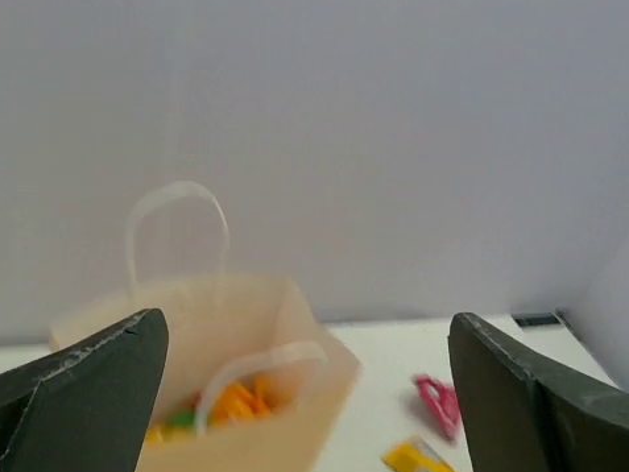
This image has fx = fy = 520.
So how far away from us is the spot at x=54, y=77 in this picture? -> It's 0.478 m away.
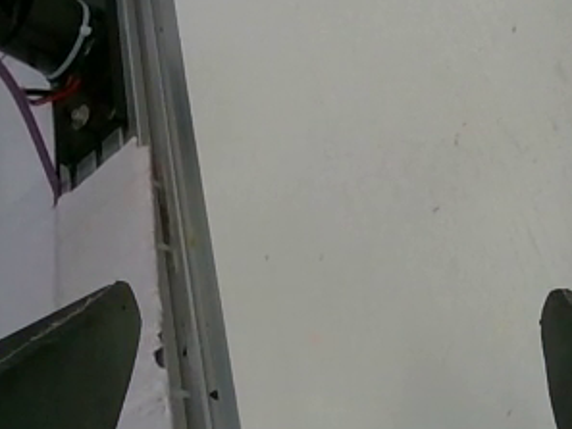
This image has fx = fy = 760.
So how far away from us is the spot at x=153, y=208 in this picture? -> It's 0.480 m away.
